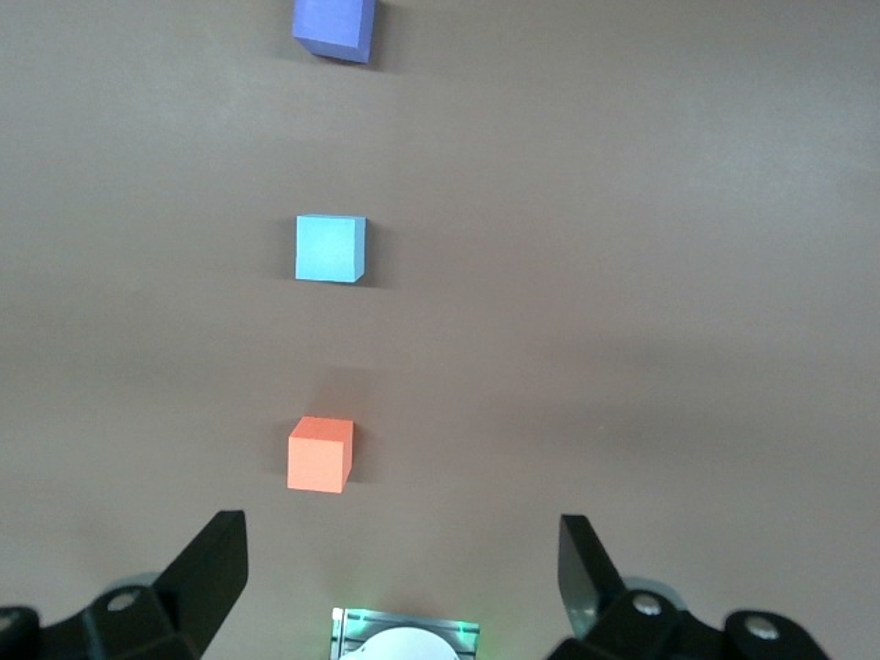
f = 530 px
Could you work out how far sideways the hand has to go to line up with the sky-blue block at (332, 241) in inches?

left: 3.7 inches

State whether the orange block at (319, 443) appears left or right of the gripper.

left

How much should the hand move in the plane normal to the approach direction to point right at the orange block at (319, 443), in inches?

left: 4.7 inches; down: 4.3 inches

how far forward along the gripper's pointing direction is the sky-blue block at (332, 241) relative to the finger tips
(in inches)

around 14.5 inches

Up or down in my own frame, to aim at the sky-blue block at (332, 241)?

up

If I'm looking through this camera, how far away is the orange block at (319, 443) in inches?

around 22.7 inches

